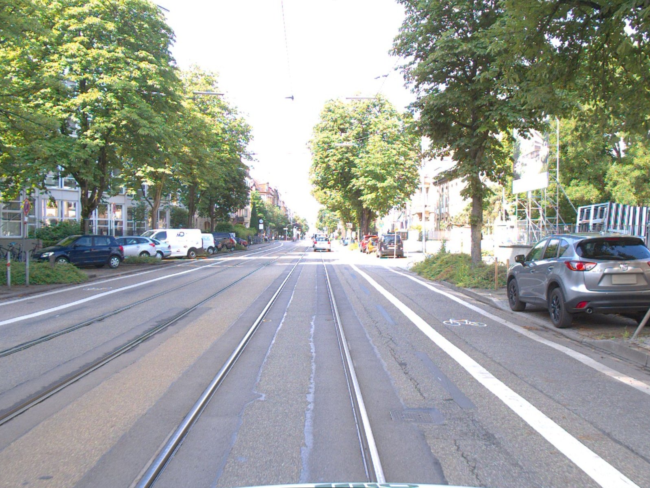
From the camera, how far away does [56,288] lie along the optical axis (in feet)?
69.1

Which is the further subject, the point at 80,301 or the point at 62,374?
the point at 80,301

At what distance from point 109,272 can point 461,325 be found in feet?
72.8

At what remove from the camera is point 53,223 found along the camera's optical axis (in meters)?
53.7

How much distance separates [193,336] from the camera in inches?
416

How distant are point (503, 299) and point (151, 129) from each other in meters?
19.8

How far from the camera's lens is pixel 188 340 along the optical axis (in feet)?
33.2

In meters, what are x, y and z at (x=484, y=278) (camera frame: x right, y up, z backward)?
(5.13, -1.07, -21.14)

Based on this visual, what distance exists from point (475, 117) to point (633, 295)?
13874 millimetres

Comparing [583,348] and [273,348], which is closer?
[273,348]

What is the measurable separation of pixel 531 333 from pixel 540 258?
2.18 metres

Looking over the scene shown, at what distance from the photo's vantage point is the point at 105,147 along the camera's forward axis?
31407 mm

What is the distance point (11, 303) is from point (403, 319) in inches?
422

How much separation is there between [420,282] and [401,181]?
1718 inches

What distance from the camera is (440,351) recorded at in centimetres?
941

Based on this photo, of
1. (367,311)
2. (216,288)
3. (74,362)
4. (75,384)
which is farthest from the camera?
(216,288)

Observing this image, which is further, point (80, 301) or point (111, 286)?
point (111, 286)

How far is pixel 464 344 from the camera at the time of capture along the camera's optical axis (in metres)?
10.1

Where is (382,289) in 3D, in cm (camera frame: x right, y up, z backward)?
(179, -137, -2049)

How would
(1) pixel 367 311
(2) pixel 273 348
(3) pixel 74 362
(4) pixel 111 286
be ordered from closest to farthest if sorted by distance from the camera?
(3) pixel 74 362 < (2) pixel 273 348 < (1) pixel 367 311 < (4) pixel 111 286

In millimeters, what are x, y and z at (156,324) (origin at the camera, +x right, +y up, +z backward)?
(-3088, -1408, -12041)

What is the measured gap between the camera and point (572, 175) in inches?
1737

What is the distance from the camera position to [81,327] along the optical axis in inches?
463
